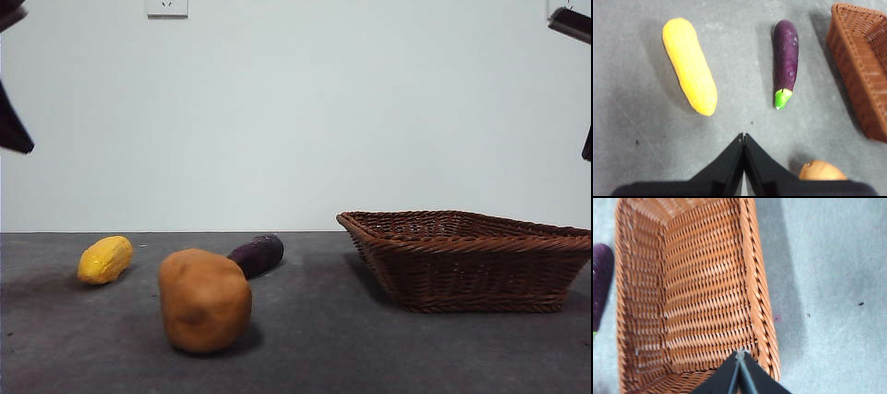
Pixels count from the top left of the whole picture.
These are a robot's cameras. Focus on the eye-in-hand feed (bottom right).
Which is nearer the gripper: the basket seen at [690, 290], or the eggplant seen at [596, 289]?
the basket
